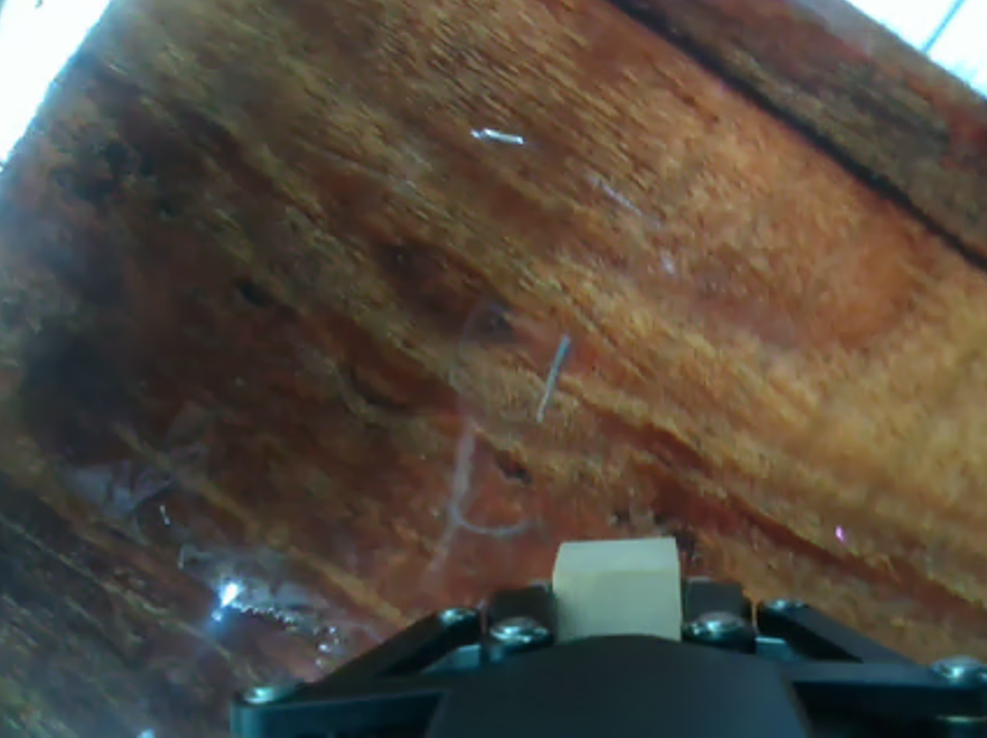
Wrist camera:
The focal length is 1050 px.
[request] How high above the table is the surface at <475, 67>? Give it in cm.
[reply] Around 0.0 cm
